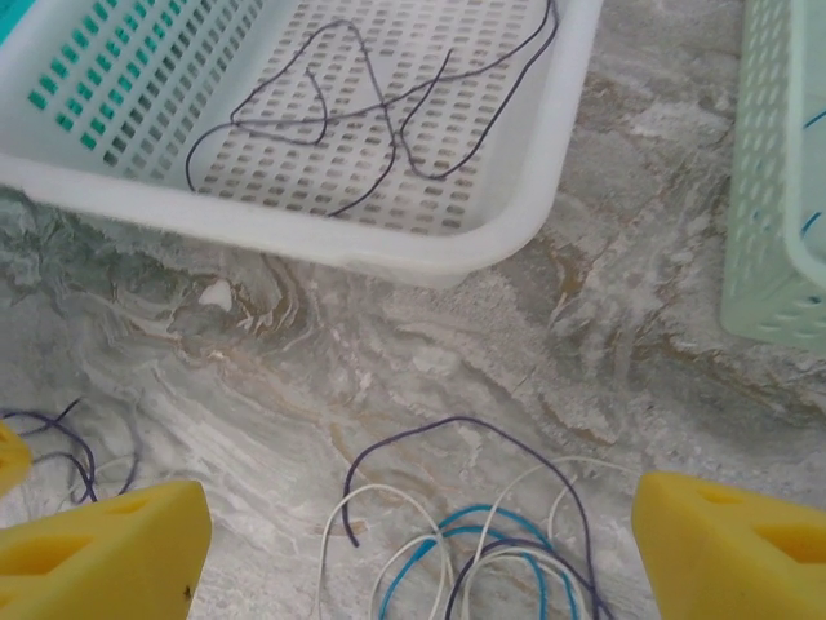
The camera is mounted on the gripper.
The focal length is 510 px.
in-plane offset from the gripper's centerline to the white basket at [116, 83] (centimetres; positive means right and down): (-16.5, -6.8)
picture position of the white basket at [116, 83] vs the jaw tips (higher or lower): higher
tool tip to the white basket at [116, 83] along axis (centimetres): 23.5
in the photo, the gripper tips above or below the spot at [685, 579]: above
